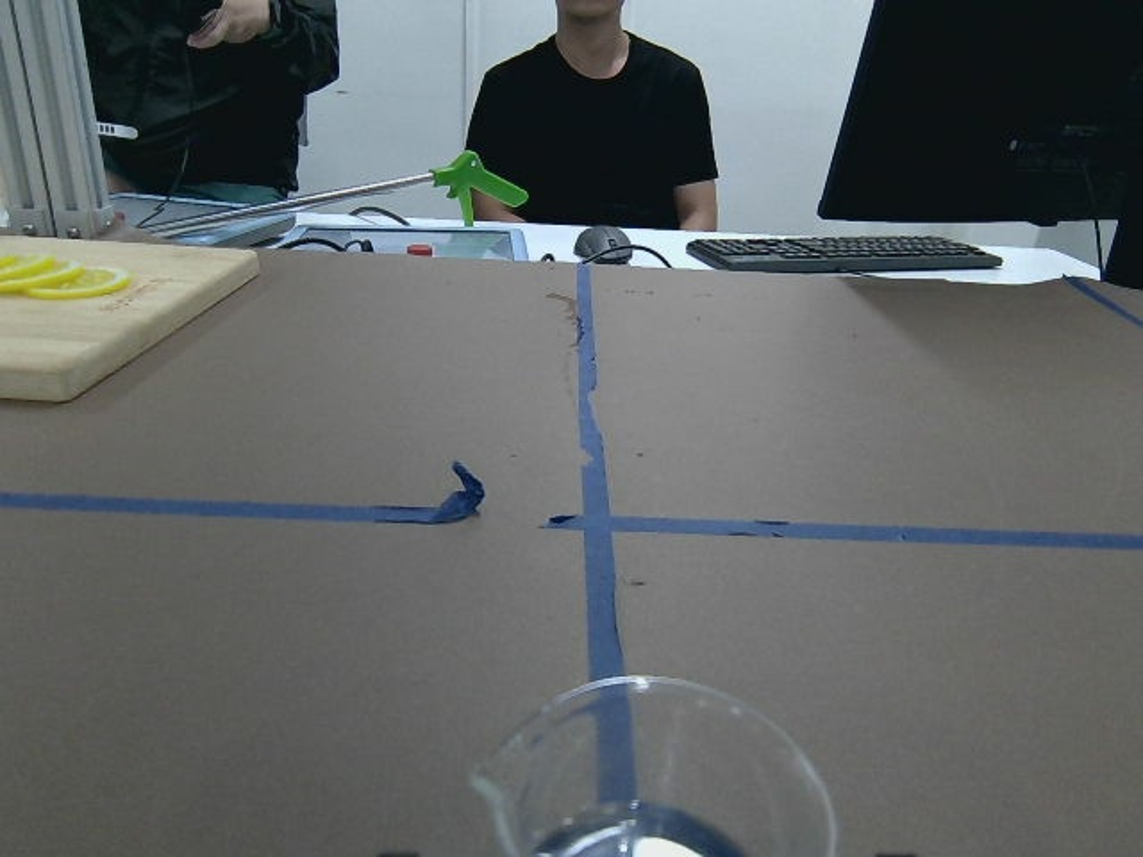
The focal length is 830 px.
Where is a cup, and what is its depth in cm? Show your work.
Position in the image: (633, 766)
Edges: (479, 765), (811, 765)
Size in pixels = 811 - 479 = 332 px
Actual size ≈ 8.3 cm
Distance from the camera = focal length · actual size / size in pixels = 830 · 8.3 / 332 = 20.8 cm
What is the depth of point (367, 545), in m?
0.286
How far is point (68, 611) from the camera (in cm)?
24.6
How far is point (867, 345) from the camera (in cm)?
52.1
